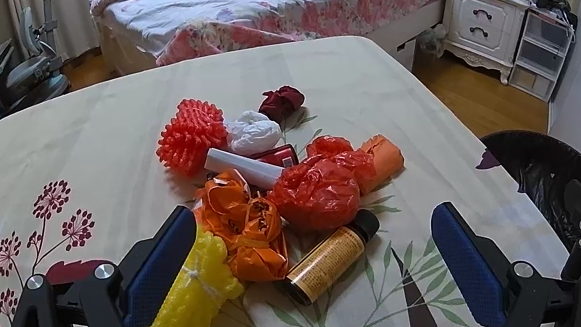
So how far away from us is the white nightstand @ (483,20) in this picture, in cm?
It's about 145.2 cm away.
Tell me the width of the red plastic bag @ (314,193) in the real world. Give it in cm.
The red plastic bag @ (314,193): about 4.7 cm.
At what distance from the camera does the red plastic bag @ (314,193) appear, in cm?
It's about 16.6 cm away.
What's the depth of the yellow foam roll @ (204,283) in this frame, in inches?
Approximately 4.9 in.
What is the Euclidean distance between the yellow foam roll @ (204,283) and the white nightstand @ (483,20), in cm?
My estimate is 186.4 cm.
